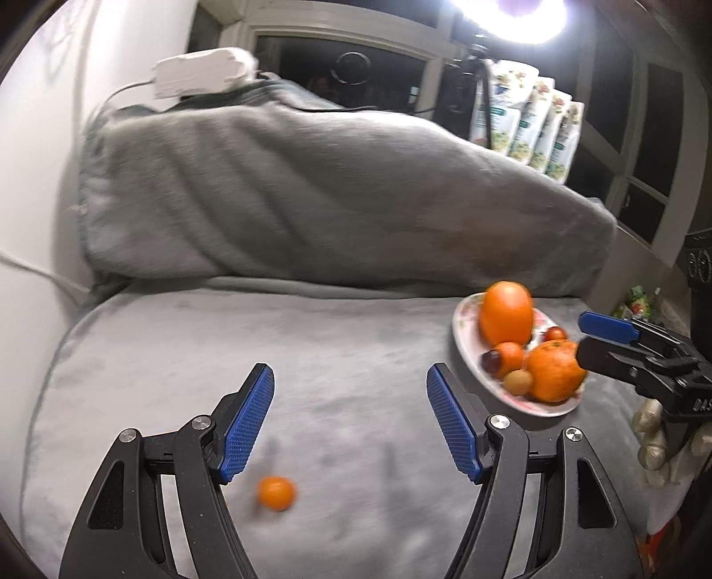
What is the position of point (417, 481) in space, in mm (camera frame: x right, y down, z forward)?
(48, 132, 159)

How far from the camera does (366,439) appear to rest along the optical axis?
0.184 meters

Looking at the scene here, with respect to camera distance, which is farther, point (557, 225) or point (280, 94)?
point (557, 225)

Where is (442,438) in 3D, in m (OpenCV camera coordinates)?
(0.073, 0.113, 0.190)

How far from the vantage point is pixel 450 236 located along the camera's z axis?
0.281 m

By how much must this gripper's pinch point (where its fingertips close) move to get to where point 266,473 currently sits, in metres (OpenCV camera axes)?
(-0.056, 0.084, 0.019)

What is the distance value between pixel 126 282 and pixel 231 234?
5.92 inches

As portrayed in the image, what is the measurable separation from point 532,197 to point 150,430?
1.517 feet

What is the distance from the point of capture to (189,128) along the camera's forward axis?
0.602 feet

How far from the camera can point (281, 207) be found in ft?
0.787

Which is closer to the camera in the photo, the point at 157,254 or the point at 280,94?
the point at 280,94

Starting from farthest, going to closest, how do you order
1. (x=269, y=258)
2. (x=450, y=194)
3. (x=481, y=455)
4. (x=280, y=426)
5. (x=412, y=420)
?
(x=269, y=258)
(x=450, y=194)
(x=412, y=420)
(x=280, y=426)
(x=481, y=455)

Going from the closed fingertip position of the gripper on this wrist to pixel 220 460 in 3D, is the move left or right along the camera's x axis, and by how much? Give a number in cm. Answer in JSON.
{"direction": "left", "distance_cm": 3.7}

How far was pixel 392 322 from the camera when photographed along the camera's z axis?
0.952 feet

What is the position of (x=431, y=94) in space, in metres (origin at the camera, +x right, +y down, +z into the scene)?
(0.303, -0.756, 0.787)

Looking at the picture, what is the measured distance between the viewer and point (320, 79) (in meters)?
1.130

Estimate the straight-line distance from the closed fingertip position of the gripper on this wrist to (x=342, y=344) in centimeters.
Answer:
12.6

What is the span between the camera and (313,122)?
20.0 centimetres

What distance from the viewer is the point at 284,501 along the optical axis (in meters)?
0.125

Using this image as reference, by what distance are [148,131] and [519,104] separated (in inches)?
22.36

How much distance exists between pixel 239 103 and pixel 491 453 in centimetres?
30.9

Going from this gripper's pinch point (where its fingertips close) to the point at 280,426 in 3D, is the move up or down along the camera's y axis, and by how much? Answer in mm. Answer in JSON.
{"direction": "down", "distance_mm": 60}

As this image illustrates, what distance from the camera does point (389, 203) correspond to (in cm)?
25.0

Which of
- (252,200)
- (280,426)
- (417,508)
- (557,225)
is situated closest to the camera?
(417,508)

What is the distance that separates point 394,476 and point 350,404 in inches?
2.69

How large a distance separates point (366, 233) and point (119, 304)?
28.7 cm

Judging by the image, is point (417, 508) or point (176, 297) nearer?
point (417, 508)
